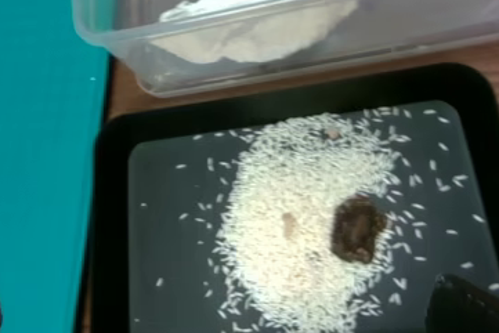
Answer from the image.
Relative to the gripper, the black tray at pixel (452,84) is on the right.
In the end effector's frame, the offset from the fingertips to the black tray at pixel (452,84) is 16.0 cm right, 2.4 cm down and 21.4 cm forward.
